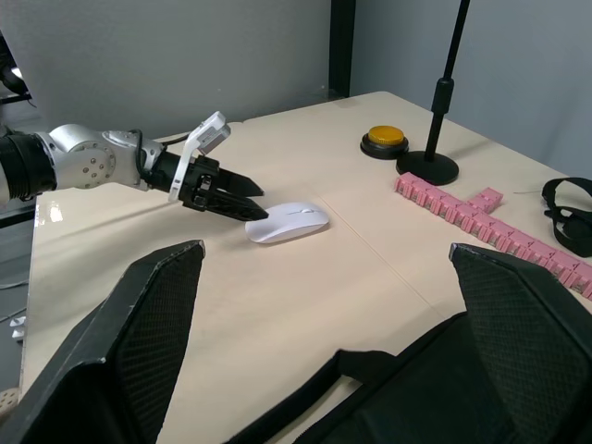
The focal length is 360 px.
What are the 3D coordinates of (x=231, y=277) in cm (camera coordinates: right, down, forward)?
(-7.1, 6.4, 40.7)

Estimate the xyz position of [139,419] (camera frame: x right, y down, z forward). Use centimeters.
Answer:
(-2.8, 3.5, 6.4)

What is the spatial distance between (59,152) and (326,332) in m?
0.31

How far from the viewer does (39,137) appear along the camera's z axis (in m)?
0.34

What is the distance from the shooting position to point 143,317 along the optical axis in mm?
66

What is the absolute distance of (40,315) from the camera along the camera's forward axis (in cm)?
36.7

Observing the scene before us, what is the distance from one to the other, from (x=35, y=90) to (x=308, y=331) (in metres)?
0.63

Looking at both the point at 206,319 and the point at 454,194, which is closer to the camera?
the point at 206,319

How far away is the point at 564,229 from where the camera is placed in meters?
0.46

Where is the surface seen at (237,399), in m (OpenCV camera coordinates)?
(-0.048, 0.148, 0.301)

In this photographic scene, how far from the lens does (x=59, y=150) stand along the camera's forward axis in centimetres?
34.2

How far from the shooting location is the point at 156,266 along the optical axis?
7.6 cm

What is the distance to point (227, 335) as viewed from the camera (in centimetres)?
34.9

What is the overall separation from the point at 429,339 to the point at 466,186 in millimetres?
333

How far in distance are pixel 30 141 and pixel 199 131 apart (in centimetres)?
15.5

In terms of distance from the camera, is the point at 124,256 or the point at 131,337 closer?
the point at 131,337

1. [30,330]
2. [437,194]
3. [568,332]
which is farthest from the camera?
[437,194]

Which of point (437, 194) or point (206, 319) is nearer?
point (206, 319)

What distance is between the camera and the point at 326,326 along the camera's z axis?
14.01 inches

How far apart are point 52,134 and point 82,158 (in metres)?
0.04

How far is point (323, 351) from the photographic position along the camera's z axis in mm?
334

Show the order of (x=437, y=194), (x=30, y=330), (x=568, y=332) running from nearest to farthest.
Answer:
(x=568, y=332), (x=30, y=330), (x=437, y=194)

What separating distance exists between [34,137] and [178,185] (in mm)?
137
